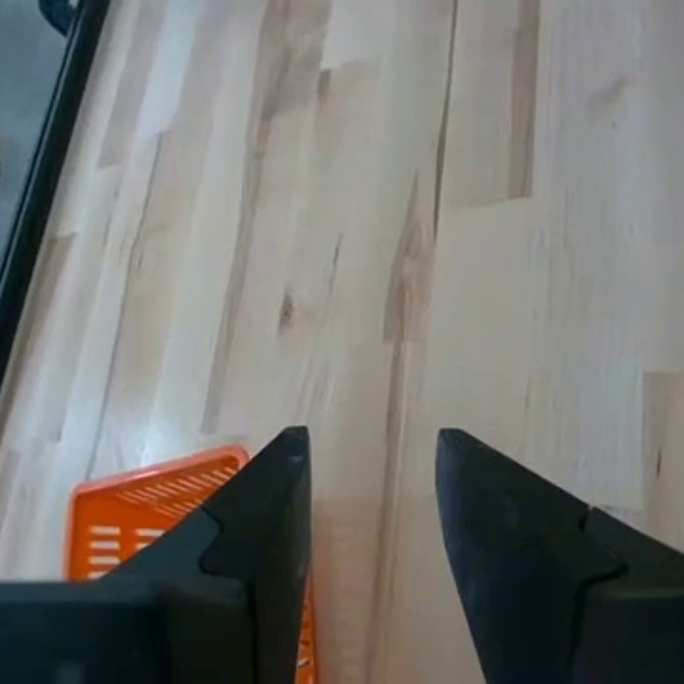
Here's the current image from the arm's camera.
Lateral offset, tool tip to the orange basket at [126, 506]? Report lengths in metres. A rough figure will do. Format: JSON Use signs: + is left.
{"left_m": 0.11}
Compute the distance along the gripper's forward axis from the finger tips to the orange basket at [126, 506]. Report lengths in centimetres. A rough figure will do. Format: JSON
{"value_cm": 16}
